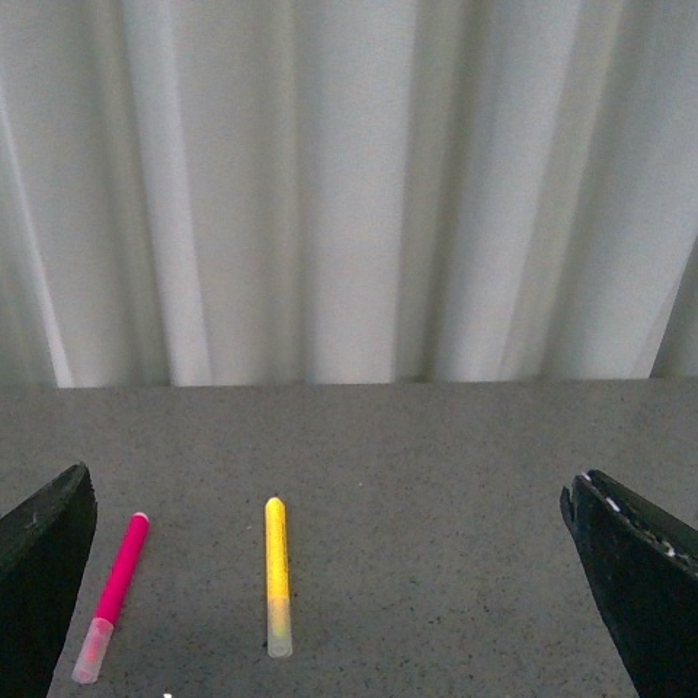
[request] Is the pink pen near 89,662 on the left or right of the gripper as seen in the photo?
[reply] left
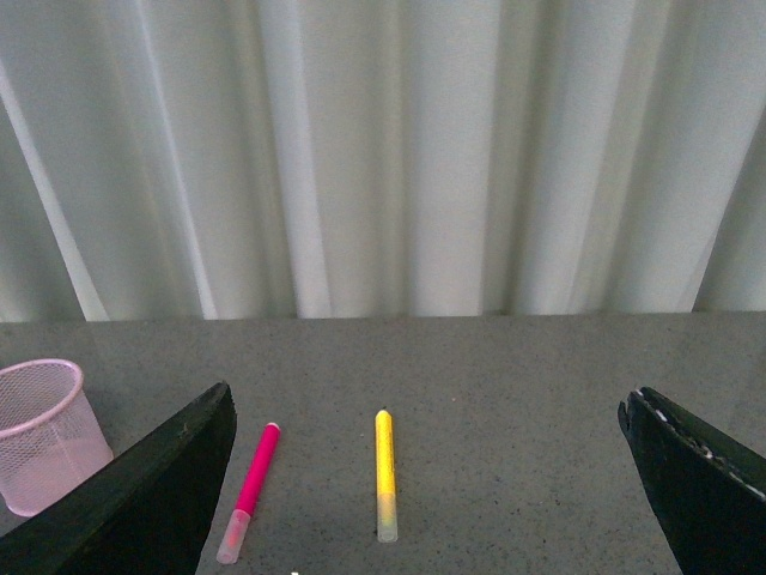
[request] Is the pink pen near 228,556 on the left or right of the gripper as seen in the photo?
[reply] left
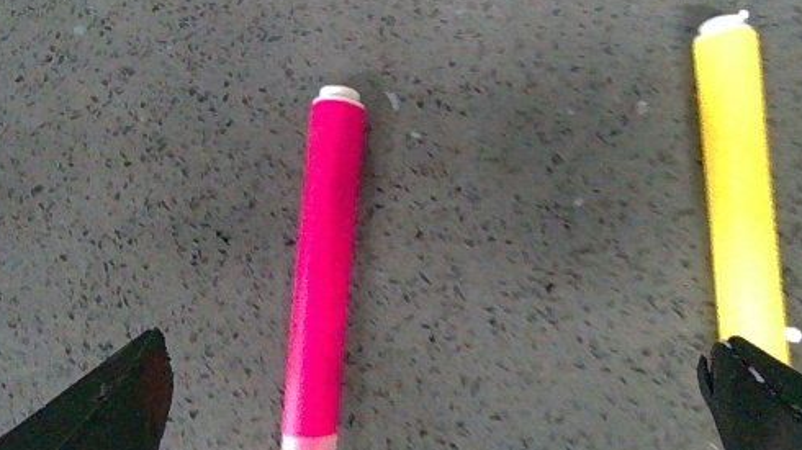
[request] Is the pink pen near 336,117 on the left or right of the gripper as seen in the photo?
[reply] left
